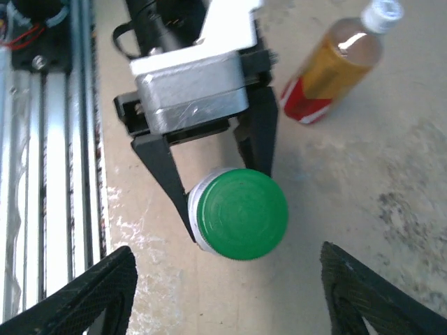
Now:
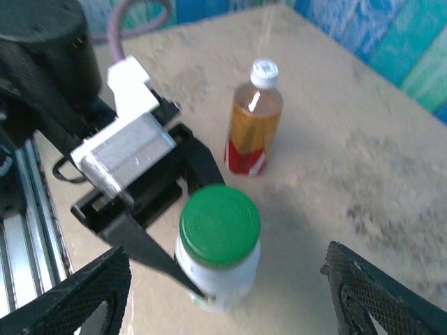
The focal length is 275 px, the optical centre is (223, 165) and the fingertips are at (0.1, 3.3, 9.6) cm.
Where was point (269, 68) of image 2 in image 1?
[393, 7]
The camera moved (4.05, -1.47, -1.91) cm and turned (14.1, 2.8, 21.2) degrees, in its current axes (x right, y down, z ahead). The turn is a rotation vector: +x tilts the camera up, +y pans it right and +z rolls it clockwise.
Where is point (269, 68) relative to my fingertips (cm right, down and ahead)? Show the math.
Match in image 1: (393, 7)
Lens distortion: small
Without the rotation = (393, 7) rotated by (-14.1, -2.8, -21.2) degrees = (310, 49)
Disparity in x = 310 - 269 = 41 px
Pixels from centre = 310 - 223 = 87 px
Depth = (focal length * move right - pixels from centre * move ahead) / disparity = (275 * 4.05 - 87 * (-1.91)) / 41 = (1113.75 - (-166.17)) / 41 = 1279.92 / 41 = 31.2 cm
Right of the camera: about 5.2 cm
Down from the camera: about -11.2 cm
From the fingertips = (right, down, depth) - fingertips = (5.2, -11.2, 31.2) - (0.1, 3.3, 9.6) = (5.1, -14.5, 21.6) cm
If I closed now, would that point be between the fingertips? no
